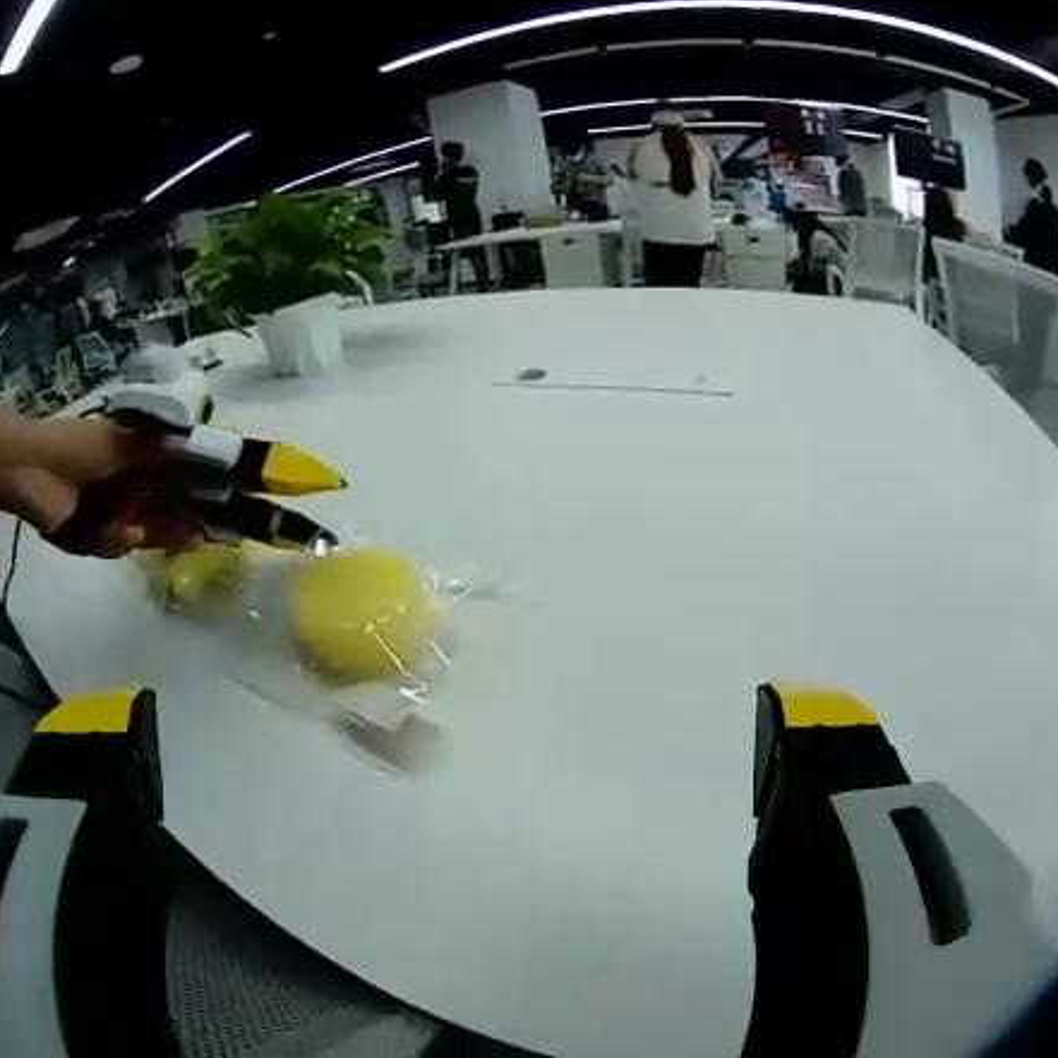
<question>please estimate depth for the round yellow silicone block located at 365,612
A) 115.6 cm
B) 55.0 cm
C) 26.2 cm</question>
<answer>C</answer>
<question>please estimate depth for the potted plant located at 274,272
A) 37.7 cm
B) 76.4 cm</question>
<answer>B</answer>
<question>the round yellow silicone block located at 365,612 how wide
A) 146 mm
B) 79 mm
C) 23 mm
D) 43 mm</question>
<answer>B</answer>
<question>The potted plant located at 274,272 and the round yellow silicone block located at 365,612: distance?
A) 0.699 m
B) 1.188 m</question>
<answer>A</answer>
